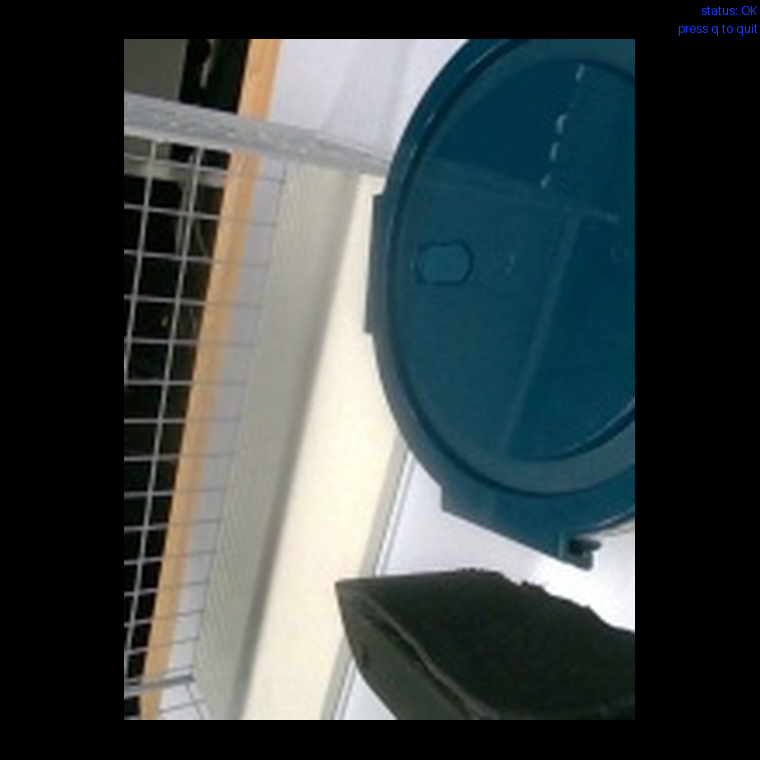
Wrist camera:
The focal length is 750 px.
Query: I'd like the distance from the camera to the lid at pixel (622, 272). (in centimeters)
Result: 17.9 centimetres or so.
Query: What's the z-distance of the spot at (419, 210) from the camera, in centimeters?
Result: The camera is 24.3 centimetres from the spot at (419, 210).
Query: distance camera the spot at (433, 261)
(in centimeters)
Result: About 23.8 centimetres from the camera.
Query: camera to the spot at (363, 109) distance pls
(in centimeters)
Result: About 39.3 centimetres from the camera.
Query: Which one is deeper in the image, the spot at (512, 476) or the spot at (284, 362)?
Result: The spot at (284, 362), it's more distant.
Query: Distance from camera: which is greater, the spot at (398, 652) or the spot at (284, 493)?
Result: It would be the spot at (284, 493).
